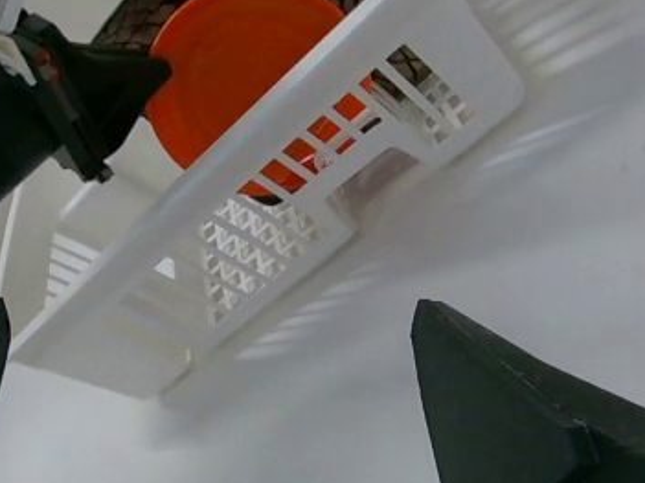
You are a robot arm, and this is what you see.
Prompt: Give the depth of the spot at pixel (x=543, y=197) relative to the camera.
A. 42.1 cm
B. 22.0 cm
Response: A

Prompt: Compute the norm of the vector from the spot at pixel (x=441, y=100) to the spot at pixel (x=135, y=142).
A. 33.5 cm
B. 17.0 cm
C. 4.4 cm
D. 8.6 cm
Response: A

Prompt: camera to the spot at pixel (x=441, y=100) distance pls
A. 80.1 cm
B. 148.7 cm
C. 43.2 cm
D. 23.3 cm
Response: C

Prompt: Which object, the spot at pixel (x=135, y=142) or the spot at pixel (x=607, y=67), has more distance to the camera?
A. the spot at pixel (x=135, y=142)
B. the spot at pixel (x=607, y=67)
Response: A

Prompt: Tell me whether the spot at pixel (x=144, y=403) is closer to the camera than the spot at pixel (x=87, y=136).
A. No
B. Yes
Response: A

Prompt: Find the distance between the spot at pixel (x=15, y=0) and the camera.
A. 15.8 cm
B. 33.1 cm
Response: B

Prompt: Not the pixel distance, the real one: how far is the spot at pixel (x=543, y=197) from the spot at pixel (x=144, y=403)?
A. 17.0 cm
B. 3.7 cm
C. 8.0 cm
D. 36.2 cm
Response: D

